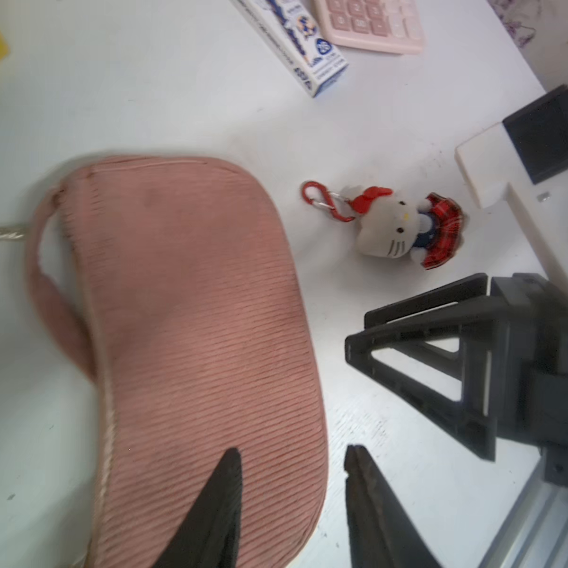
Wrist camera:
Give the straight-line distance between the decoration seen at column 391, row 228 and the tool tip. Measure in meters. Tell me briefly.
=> Measured from the fingertips, the decoration seen at column 391, row 228 is 0.207 meters away.
